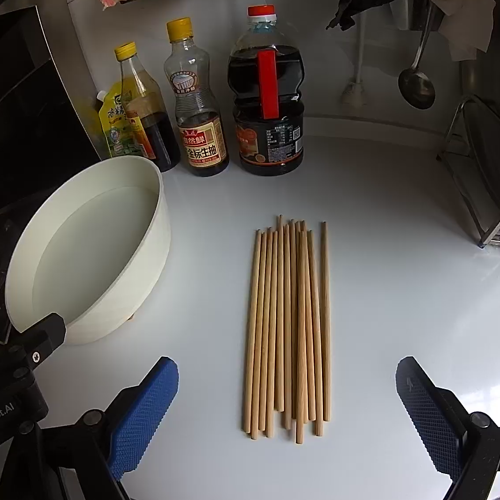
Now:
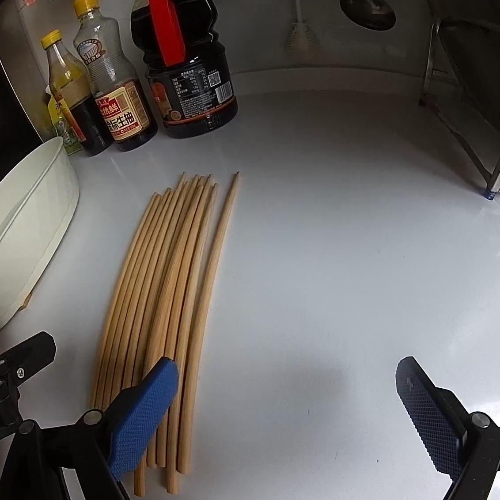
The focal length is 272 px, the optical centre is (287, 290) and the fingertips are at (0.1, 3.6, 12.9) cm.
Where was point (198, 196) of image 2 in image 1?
[300, 240]
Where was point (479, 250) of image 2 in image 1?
[470, 283]
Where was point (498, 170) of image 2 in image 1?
[490, 231]
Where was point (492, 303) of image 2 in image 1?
[476, 317]
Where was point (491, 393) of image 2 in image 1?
[473, 386]
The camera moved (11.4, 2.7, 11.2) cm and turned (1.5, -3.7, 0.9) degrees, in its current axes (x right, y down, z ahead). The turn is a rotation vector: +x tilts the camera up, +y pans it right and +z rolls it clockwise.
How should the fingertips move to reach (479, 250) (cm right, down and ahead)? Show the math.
In image 1: (470, 283)
Lens distortion: too large to triangulate
Depth ≈ 17.4 cm
Right of the camera ≈ 15.2 cm
Down from the camera ≈ -3.2 cm
From the fingertips = (right, down, depth) − fingertips = (15.2, -3.2, 17.4) − (0.1, 3.6, 12.9) = (15.1, -6.8, 4.5) cm
Would the fingertips close on that exact spot? no
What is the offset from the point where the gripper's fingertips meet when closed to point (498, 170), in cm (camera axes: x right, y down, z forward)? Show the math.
In image 1: (490, 231)
Lens distortion: too large to triangulate
Depth ≈ 16.9 cm
Right of the camera ≈ 18.9 cm
Down from the camera ≈ -10.7 cm
From the fingertips = (right, down, depth) − fingertips = (18.9, -10.7, 16.9) − (0.1, 3.6, 12.9) = (18.8, -14.3, 4.0) cm
Would the fingertips close on that exact spot? no
